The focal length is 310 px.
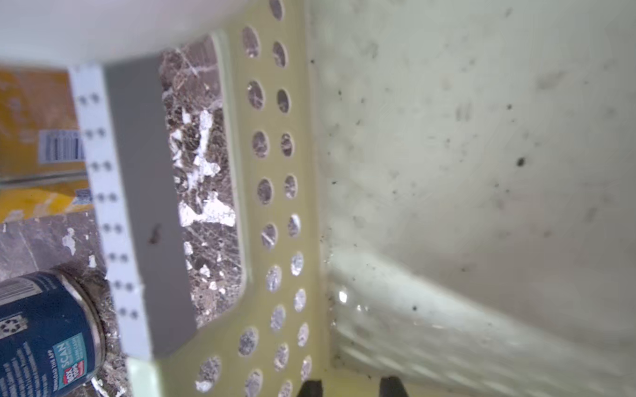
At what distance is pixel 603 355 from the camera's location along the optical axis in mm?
100

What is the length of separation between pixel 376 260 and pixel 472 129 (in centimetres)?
6.2

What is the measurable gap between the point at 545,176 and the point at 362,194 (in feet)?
0.22

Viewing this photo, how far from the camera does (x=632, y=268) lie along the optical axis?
9.4cm

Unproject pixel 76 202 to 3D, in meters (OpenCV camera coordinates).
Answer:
(-0.115, 0.002, 0.163)

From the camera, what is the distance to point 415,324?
0.425ft

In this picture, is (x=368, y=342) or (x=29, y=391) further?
(x=29, y=391)

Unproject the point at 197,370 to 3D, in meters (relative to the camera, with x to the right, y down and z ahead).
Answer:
(-0.034, 0.046, 0.090)

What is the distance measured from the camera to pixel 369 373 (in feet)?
0.46

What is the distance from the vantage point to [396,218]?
0.13 m

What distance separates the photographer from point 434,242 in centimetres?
12.2

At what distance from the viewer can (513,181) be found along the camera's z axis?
4.18 inches

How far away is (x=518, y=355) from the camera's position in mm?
113

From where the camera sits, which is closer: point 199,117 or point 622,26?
point 622,26

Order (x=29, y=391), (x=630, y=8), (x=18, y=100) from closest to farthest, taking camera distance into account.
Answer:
(x=630, y=8), (x=18, y=100), (x=29, y=391)

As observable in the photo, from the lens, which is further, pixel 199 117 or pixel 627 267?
pixel 199 117

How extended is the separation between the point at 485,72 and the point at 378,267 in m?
0.08

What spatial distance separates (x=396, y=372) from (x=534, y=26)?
13.5 cm

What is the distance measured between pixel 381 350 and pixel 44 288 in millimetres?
227

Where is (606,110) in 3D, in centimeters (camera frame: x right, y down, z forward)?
(9.1, -2.6, 9.2)

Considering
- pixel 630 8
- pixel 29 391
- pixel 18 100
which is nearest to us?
pixel 630 8

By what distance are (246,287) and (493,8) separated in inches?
4.73

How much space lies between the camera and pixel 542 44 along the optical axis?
98 millimetres
